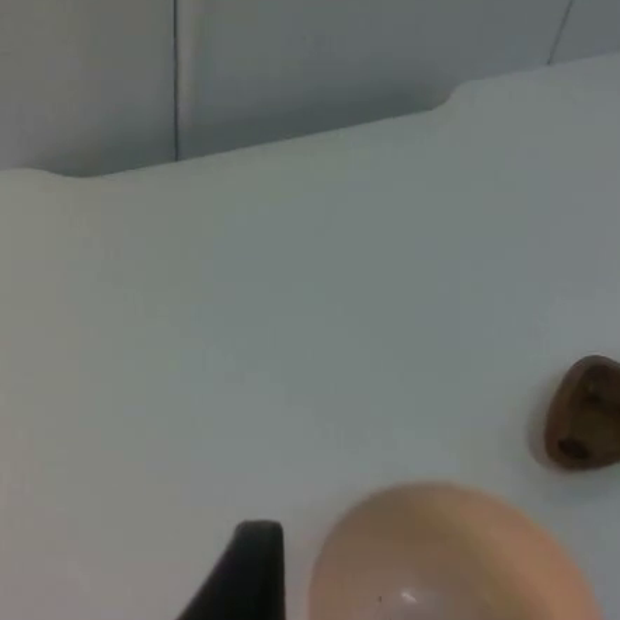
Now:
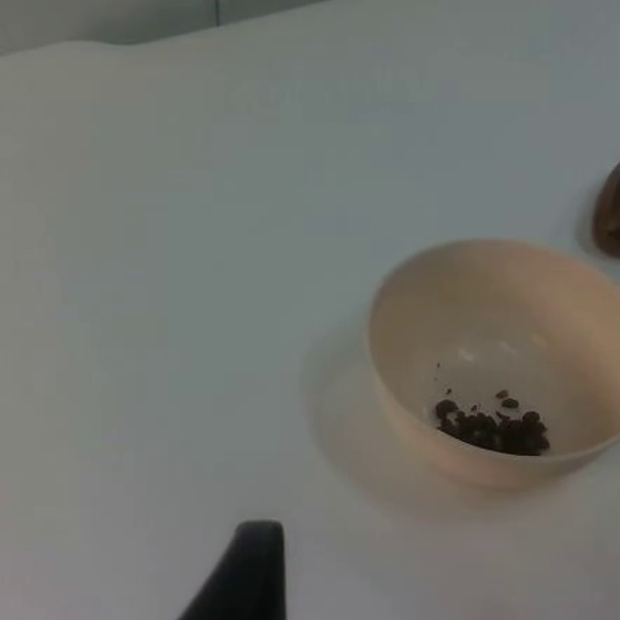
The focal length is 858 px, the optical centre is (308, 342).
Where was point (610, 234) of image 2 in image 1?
[562, 445]
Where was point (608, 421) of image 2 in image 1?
out of view
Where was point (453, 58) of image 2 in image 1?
[416, 214]
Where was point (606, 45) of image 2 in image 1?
[569, 209]
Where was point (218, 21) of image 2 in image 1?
[177, 155]
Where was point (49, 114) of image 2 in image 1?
out of view
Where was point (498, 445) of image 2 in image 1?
out of view
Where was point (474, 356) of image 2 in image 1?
[418, 593]
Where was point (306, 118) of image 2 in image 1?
[262, 279]
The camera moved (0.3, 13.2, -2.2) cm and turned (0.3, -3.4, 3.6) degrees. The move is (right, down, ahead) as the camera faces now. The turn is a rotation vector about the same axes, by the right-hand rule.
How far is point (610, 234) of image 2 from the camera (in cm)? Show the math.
Same point in image 1: (562, 445)
Lens distortion: small
With the camera's turn undone = (562, 445) rotated by (-0.3, 3.4, -3.6) degrees = (625, 434)
Disparity in y = 434 - 234 = 200 px
Pixels from centre = 434 - 342 = 92 px
Depth = (focal length × move down - pixels from centre × move ahead) / disparity = (858 × 13.2 - 92 × (-2.2)) / 200 = (11325.6 - (-202.4)) / 200 = 11528 / 200 = 57.6 cm
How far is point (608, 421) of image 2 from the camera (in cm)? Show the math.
Same point in image 1: out of view, so can't triangulate
Estimated depth ≈ 45.5 cm
